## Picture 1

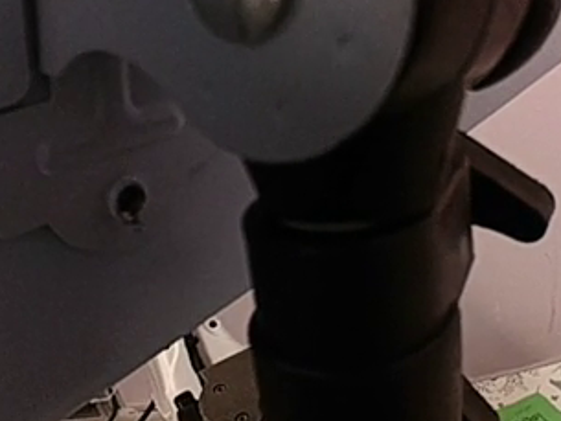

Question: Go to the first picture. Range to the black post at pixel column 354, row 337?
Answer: Roughly 0.055 m

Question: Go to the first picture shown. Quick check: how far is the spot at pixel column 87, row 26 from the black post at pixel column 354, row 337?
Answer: Roughly 0.040 m

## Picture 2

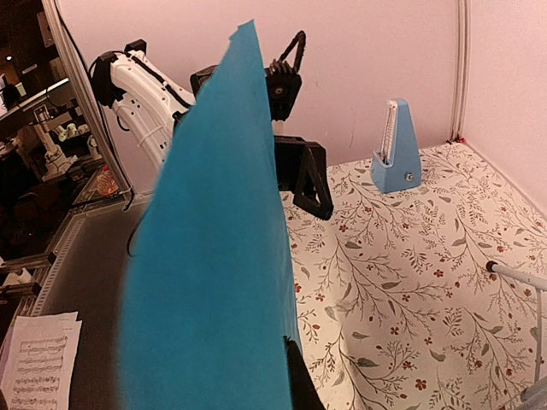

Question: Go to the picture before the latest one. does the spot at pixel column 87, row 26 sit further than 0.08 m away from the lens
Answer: No

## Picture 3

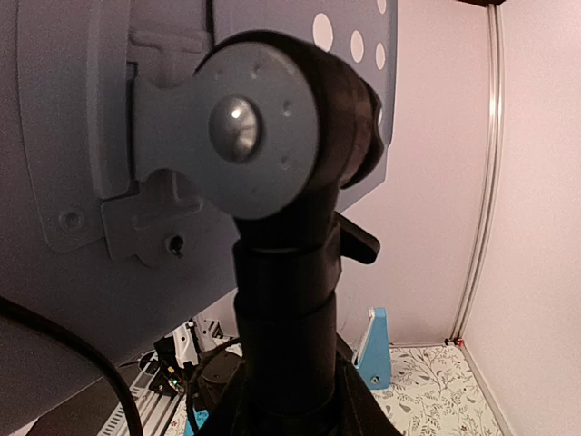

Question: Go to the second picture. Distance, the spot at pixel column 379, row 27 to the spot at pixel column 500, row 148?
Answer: Roughly 0.443 m

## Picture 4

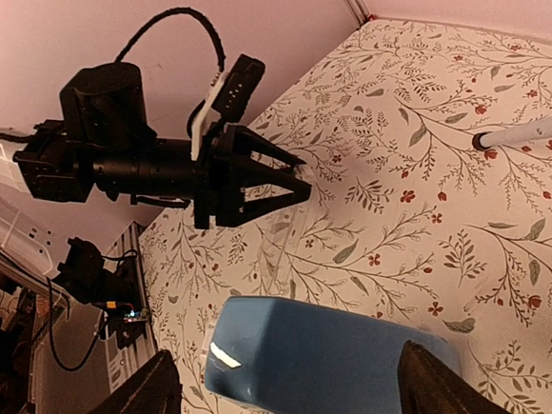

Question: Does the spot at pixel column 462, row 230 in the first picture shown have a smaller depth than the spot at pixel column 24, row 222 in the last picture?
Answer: Yes

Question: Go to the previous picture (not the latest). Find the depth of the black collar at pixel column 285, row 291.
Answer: Roughly 0.056 m

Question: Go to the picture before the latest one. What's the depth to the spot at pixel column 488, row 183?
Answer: Roughly 0.685 m

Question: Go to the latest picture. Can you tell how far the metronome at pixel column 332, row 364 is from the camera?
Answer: Roughly 0.109 m

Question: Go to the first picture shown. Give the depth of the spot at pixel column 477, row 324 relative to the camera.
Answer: Roughly 0.816 m

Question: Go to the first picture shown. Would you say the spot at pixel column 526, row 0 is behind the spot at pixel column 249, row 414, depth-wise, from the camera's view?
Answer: No

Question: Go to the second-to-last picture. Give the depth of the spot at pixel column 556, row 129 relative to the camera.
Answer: Roughly 0.434 m

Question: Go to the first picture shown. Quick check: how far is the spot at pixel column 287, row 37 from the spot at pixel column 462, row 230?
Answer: Roughly 0.028 m

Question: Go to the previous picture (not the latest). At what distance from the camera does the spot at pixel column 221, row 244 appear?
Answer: Roughly 0.107 m

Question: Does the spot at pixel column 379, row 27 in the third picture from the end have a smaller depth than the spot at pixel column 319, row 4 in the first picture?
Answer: No

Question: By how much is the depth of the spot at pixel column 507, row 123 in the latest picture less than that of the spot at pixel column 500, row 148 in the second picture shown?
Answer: 0.306 m

